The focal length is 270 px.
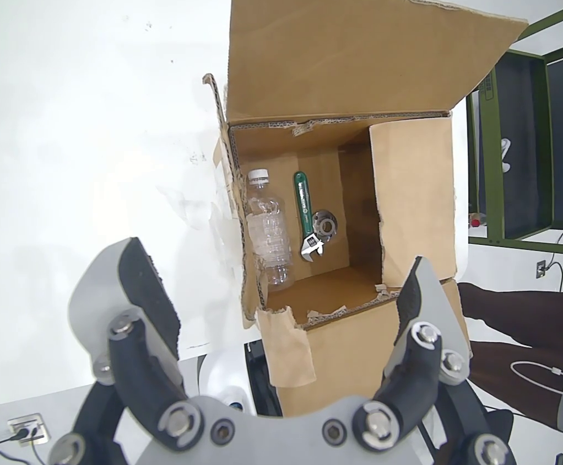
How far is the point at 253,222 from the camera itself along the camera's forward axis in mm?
396

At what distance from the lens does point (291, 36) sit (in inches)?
7.49

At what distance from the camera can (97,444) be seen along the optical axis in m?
0.065

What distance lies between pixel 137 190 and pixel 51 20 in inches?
9.75

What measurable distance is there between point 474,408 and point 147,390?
94mm

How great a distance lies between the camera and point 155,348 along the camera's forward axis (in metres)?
0.078

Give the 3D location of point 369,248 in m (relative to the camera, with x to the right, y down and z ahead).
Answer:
(0.157, 0.029, 0.469)

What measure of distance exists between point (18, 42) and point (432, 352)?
0.540 metres

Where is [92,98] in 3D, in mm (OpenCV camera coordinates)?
(-258, -184, 355)

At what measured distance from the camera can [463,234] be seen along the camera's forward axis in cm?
60.7

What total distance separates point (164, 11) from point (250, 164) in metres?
0.249

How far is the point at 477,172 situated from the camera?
1051 mm

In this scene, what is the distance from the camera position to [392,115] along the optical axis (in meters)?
0.330

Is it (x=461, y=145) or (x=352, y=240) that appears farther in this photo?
(x=461, y=145)

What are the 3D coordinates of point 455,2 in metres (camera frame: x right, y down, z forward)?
(0.924, -1.227, 1.344)

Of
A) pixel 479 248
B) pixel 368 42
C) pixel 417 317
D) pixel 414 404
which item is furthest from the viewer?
pixel 479 248

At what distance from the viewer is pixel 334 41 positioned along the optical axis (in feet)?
0.665

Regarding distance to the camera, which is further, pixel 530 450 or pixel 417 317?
pixel 530 450

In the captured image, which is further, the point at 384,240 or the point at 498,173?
the point at 498,173

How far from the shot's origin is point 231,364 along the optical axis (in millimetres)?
740

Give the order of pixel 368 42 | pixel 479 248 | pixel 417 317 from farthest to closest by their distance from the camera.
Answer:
pixel 479 248, pixel 368 42, pixel 417 317

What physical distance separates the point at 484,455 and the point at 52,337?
19.27 inches

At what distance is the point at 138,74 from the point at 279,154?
0.230 m
